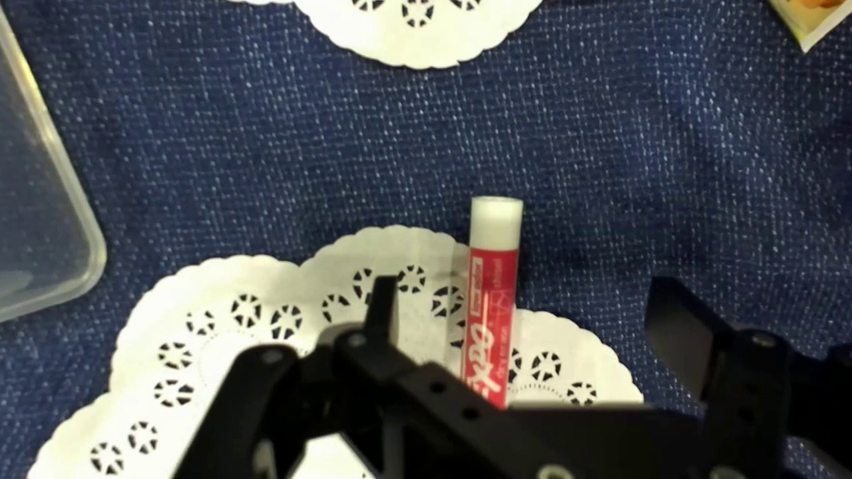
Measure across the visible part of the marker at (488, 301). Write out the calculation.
Actual size ≈ 1.7 cm
Edges: (468, 300), (514, 303)
Apparent size = sqrt((514 - 468)^2 + (303 - 300)^2) = 46 px
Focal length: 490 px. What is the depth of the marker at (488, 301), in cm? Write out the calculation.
Distance from the camera = focal length * actual size / apparent size = 490 * 1.7 / 46 = 18.1 cm
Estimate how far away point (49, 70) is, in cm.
17.2
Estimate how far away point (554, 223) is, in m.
0.185
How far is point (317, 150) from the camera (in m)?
0.178
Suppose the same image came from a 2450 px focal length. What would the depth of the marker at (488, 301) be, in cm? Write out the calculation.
Distance from the camera = focal length * actual size / apparent size = 2450 * 1.7 / 46 = 90.5 cm
